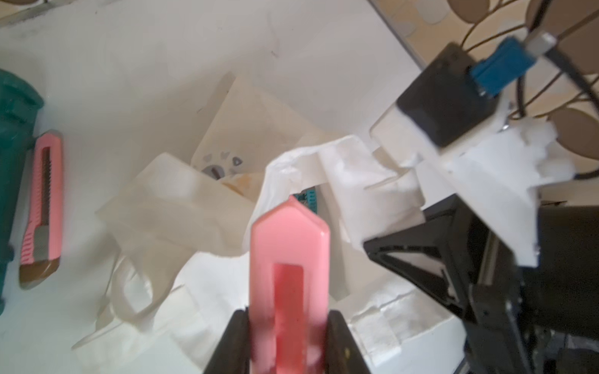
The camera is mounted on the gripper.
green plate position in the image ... No green plate in this image
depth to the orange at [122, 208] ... No orange in view
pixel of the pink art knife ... [289, 268]
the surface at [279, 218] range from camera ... 81 mm
